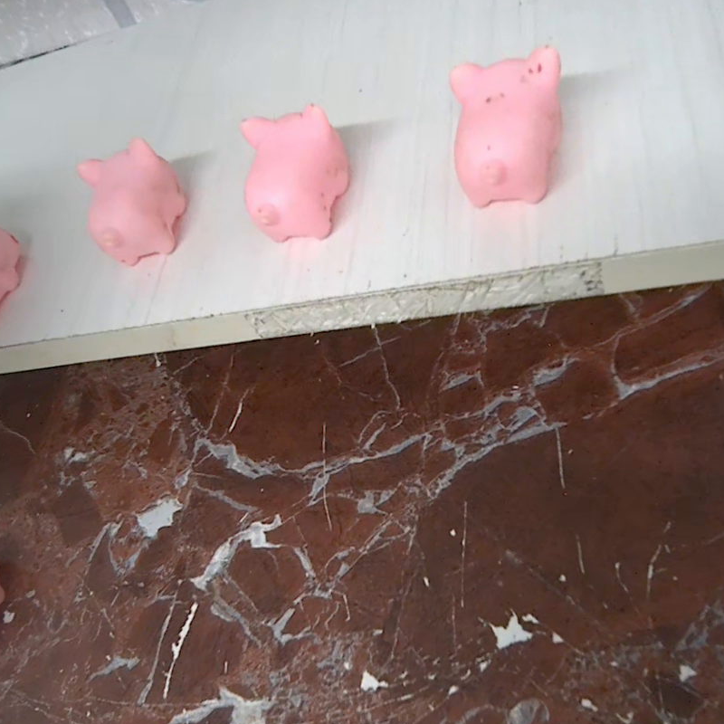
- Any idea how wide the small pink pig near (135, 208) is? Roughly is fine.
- 4 centimetres
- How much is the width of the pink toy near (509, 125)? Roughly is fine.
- 3 centimetres
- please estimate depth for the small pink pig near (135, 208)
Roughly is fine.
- 22 centimetres
